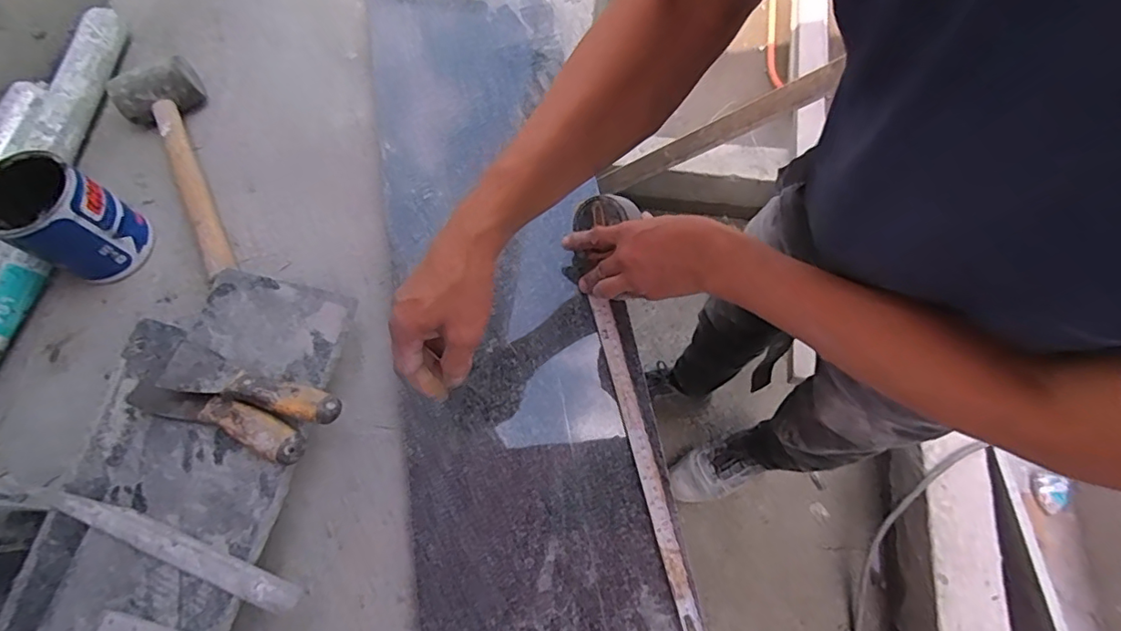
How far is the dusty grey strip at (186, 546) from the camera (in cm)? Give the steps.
Edges: (48, 490), (296, 604)
Physical span ≈ 23.9 cm
Apparent span = √((296 - 48)² + (604 - 490)²) = 273 px
Focal length ≈ 540 px
Distance = focal length · physical span / apparent span = 540 · 23.9 / 273 = 47.3 cm
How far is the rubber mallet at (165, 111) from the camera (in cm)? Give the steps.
Edges: (128, 71), (235, 267)
Physical span ≈ 28.0 cm
Apparent span = √((235 - 128)² + (267 - 71)²) = 223 px
Distance = focal length · physical span / apparent span = 540 · 28.0 / 223 = 67.8 cm
